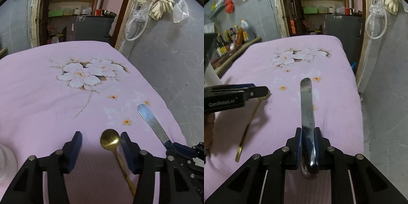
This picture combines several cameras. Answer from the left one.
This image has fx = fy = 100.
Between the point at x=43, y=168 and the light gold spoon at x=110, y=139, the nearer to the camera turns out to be the point at x=43, y=168.
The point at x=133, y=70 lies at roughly 26.5 centimetres from the camera.
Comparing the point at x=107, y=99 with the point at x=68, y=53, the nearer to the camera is the point at x=107, y=99.
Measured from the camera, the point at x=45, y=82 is 17.2 centimetres away.
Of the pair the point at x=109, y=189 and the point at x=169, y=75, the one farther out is the point at x=169, y=75.
